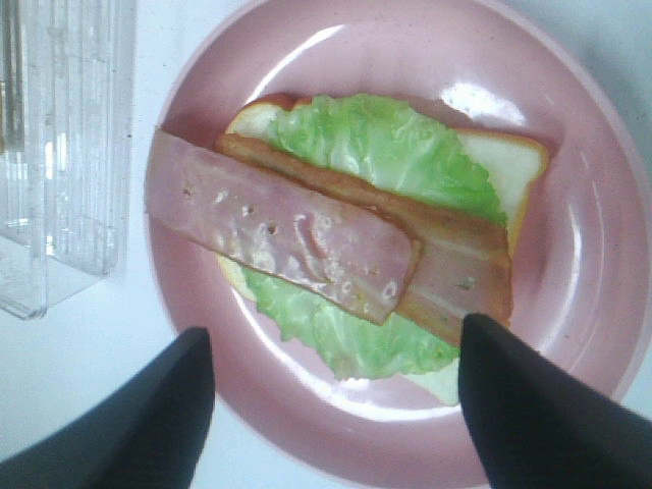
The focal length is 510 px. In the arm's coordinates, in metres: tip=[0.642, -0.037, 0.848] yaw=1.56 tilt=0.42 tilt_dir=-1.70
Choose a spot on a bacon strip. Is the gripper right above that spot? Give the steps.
Bacon strip: at (242, 211)
Spot straight below the gripper: (407, 250)
Offset right in the image ≈ -0.070 m
Offset up in the image ≈ 0.006 m
Image right, in the arm's axes = (cos(yaw), sin(yaw)) = (cos(1.56), sin(1.56)) = (0.011, 1.000)
Image up, in the arm's axes = (-sin(yaw), cos(yaw)) = (-1.000, 0.011)
Move = offset right × image right + offset up × image up = -0.070 × (0.011, 1.000) + 0.006 × (-1.000, 0.011) = (-0.007, -0.070) m
Goal = tip + move = (0.642, -0.037) + (-0.007, -0.070) = (0.635, -0.107) m
Length of the move = √((-0.007)² + (-0.070)²) = 0.070 m
Lined up (within 0.02 m)? 0.070 ≥ 0.02, so no
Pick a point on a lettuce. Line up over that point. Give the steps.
Lettuce: at (372, 138)
Spot straight below the gripper: (407, 250)
Offset right in the image ≈ -0.017 m
Offset up in the image ≈ 0.040 m
Image right, in the arm's axes = (cos(yaw), sin(yaw)) = (cos(1.56), sin(1.56)) = (0.011, 1.000)
Image up, in the arm's axes = (-sin(yaw), cos(yaw)) = (-1.000, 0.011)
Move = offset right × image right + offset up × image up = -0.017 × (0.011, 1.000) + 0.040 × (-1.000, 0.011) = (-0.040, -0.017) m
Goal = tip + move = (0.642, -0.037) + (-0.040, -0.017) = (0.602, -0.054) m
Length of the move = √((-0.040)² + (-0.017)²) = 0.043 m
Lined up already (within 0.02 m)? 0.043 ≥ 0.02, so no
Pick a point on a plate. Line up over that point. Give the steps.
Plate: at (470, 55)
Spot straight below the gripper: (407, 250)
Offset right in the image ≈ 0.012 m
Offset up in the image ≈ 0.068 m
Image right, in the arm's axes = (cos(yaw), sin(yaw)) = (cos(1.56), sin(1.56)) = (0.011, 1.000)
Image up, in the arm's axes = (-sin(yaw), cos(yaw)) = (-1.000, 0.011)
Move = offset right × image right + offset up × image up = 0.012 × (0.011, 1.000) + 0.068 × (-1.000, 0.011) = (-0.068, 0.013) m
Goal = tip + move = (0.642, -0.037) + (-0.068, 0.013) = (0.574, -0.024) m
Length of the move = √((-0.068)² + 0.013²) = 0.069 m
Lined up already (within 0.02 m)? 0.069 ≥ 0.02, so no
